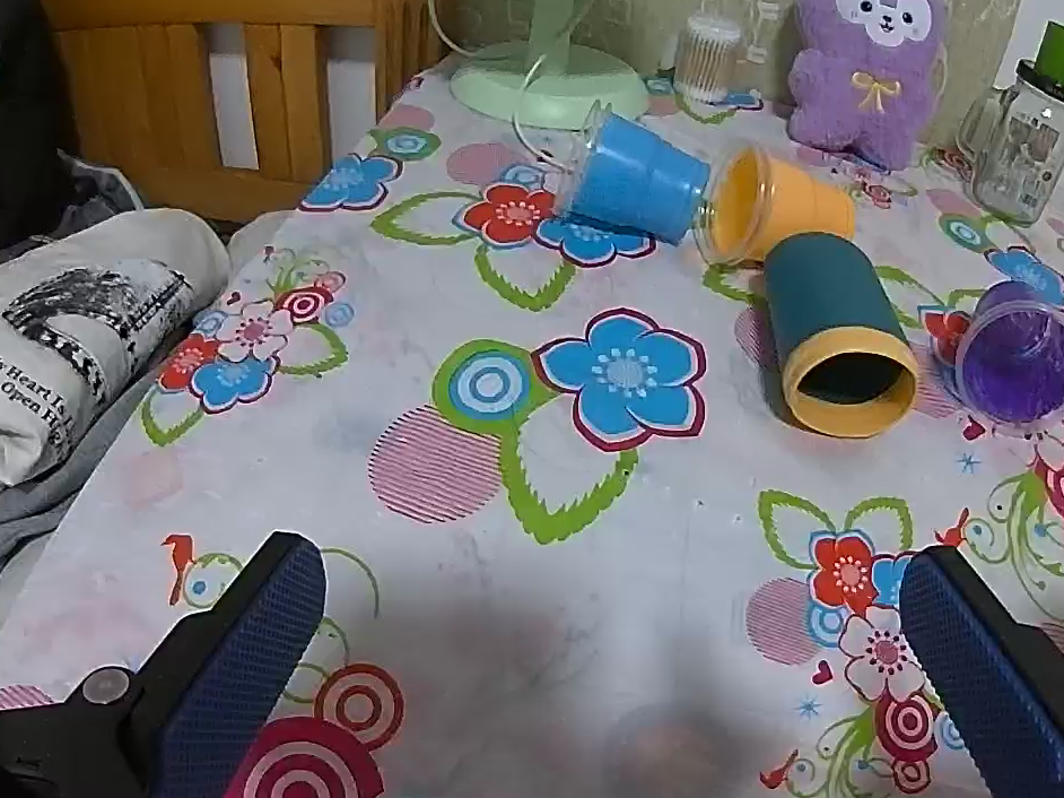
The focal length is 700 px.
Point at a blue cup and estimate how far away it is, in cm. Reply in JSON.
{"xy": [629, 181], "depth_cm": 40.2}
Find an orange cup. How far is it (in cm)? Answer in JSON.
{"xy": [760, 201], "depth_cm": 38.1}
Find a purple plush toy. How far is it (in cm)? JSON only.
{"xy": [868, 7], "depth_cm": 52.8}
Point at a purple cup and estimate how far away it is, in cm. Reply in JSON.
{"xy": [1018, 370], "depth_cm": 36.1}
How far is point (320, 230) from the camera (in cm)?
39.5
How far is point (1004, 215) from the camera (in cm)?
56.2
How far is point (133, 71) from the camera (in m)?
0.67
